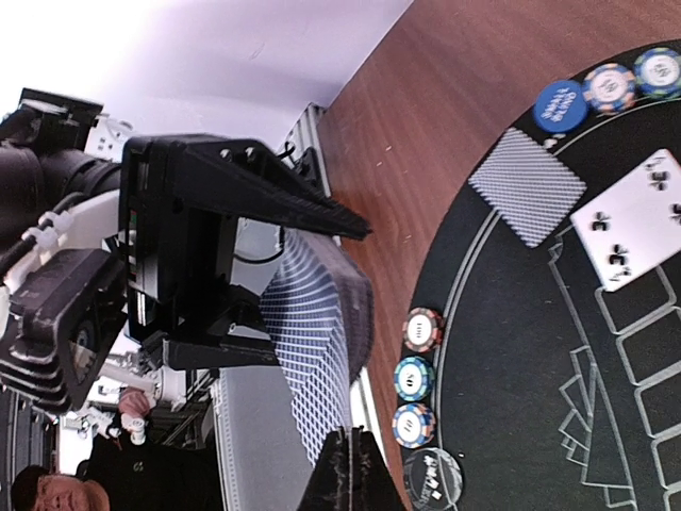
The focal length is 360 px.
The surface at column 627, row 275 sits 18.0 centimeters from the camera.
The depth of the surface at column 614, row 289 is 18.6 centimeters.
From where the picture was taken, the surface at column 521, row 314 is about 24.1 centimeters away.
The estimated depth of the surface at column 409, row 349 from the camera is 32.2 centimeters.
